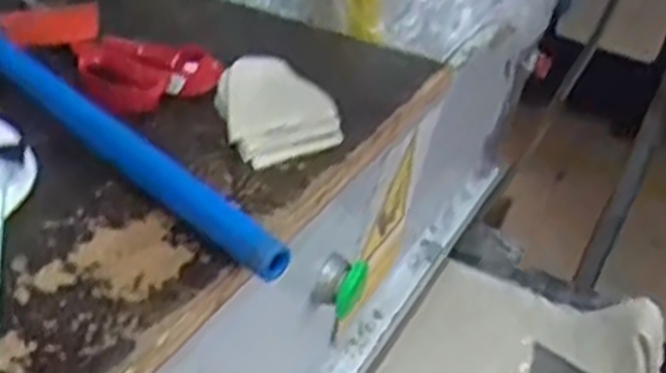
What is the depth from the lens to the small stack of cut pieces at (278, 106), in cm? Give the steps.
Edge pixels: (227, 137), (335, 103)
Physical span parallel to the image plane ≈ 6.8 cm
Span in pixels = √((335 - 227)² + (137 - 103)²) = 113 px
Focal length ≈ 950 px
Distance = focal length · physical span / span in pixels = 950 · 6.8 / 113 = 57.2 cm
